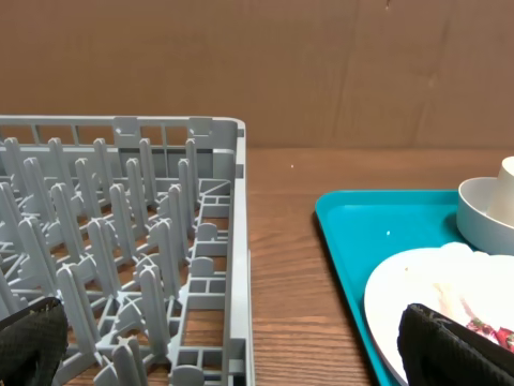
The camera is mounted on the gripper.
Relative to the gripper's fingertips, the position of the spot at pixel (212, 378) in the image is lower.
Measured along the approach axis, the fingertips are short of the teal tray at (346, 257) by 8.8 inches.
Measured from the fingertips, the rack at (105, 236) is 7.9 inches away.
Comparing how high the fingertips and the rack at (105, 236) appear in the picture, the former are lower.
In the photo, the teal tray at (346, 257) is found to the right of the gripper.
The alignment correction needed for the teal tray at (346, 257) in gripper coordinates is 4.6 inches right and 5.7 inches down.
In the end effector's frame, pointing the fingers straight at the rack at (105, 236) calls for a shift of 3.9 inches left and 3.0 inches down.
